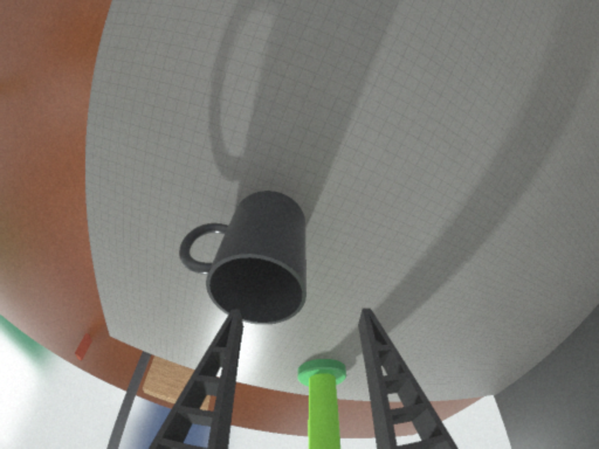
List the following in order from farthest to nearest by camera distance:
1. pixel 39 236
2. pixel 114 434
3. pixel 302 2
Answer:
pixel 39 236 → pixel 114 434 → pixel 302 2

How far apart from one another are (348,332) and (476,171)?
0.945ft

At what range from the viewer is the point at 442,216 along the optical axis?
272 mm

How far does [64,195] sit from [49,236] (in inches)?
21.62

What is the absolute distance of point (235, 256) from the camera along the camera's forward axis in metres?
0.175

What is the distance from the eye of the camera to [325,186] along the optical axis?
257mm

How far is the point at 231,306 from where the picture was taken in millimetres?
213

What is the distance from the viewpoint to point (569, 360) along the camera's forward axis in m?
0.445

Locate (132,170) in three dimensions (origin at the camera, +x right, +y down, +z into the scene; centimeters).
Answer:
(-18.1, -5.9, 24.7)

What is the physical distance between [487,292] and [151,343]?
0.603 meters

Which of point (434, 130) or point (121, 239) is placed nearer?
point (434, 130)

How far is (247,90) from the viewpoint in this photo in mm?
209

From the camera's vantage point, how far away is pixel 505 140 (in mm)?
220

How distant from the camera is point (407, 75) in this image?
19.7 cm

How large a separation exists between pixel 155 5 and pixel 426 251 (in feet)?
1.296

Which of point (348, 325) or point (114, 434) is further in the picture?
point (114, 434)

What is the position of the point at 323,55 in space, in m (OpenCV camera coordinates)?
(0.020, -0.142, 0.193)

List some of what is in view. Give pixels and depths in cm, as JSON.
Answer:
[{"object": "mug", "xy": [252, 278], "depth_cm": 25.5}]
